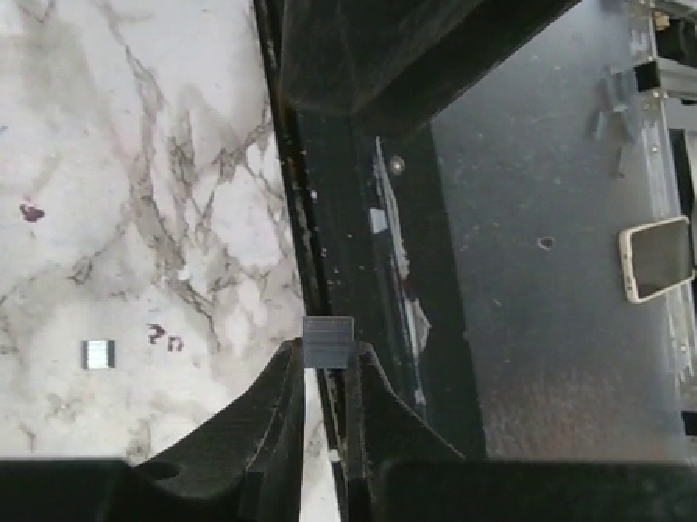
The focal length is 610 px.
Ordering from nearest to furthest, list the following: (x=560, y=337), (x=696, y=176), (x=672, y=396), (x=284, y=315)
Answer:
1. (x=284, y=315)
2. (x=560, y=337)
3. (x=672, y=396)
4. (x=696, y=176)

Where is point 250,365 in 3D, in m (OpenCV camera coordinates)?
(-0.054, 0.058, 0.337)

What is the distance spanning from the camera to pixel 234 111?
34.7 centimetres

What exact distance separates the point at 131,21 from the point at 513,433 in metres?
0.399

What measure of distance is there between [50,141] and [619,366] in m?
0.562

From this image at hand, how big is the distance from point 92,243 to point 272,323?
10.7cm

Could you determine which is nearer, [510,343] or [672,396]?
[510,343]

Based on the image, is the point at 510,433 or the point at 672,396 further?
the point at 672,396

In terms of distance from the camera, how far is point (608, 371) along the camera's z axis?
605mm

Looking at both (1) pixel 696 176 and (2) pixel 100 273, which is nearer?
(2) pixel 100 273

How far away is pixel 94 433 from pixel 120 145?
13.8cm

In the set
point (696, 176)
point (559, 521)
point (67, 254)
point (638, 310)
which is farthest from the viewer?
point (696, 176)

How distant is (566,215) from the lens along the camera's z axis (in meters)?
0.571

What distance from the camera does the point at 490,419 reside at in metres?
0.469

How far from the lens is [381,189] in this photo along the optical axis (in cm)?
41.5

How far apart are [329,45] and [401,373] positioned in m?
0.344

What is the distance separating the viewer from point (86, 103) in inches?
11.53

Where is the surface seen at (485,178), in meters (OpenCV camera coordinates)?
(0.110, -0.066, 0.493)

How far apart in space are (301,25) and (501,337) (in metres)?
0.429

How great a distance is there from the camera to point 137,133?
0.308m

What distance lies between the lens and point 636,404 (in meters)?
0.643

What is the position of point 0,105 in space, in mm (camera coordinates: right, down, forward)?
(-151, -68, 268)

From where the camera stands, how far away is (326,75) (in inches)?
3.63
